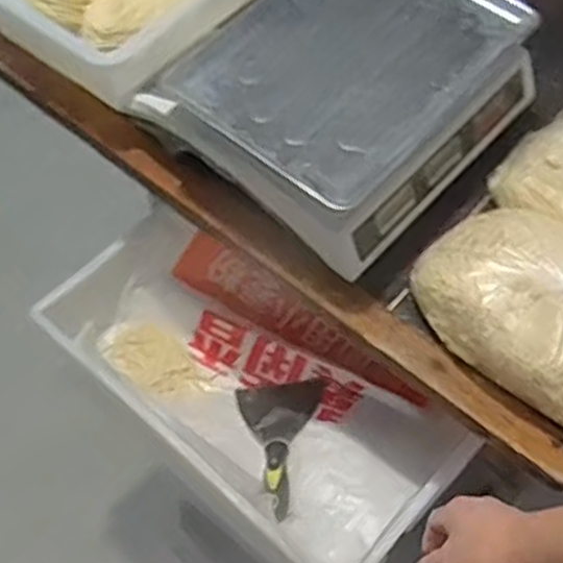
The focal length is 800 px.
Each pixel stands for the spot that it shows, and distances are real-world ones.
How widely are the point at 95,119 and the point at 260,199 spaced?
10.30 inches

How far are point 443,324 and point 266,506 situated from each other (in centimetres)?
29.4

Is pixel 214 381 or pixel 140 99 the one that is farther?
pixel 214 381

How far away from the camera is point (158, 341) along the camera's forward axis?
42.83 inches

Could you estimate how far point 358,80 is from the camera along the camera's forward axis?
0.831 meters

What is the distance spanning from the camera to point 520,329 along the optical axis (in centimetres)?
71.6

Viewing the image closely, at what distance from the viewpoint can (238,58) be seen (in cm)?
83.5

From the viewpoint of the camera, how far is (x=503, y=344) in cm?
71.9

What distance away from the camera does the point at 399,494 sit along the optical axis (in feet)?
2.918

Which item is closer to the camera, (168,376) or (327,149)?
(327,149)

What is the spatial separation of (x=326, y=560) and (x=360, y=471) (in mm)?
115

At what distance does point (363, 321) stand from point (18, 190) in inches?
72.05

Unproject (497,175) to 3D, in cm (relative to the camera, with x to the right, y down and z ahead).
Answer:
(23.7, -11.6, 88.1)

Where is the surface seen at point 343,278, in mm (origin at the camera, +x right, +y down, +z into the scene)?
(62, -2, 798)

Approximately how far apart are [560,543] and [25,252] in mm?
2061

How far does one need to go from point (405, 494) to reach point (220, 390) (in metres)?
0.290

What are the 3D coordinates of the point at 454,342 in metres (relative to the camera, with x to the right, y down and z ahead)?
(0.167, 0.059, 0.768)

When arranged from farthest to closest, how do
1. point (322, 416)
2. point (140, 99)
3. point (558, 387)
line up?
point (322, 416) → point (140, 99) → point (558, 387)

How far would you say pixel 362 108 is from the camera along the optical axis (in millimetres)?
806

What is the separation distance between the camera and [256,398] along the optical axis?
101.9 centimetres

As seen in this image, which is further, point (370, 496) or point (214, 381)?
point (214, 381)

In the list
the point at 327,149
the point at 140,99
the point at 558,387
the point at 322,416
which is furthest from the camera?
the point at 322,416

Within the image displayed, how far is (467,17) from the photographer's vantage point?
0.871 meters
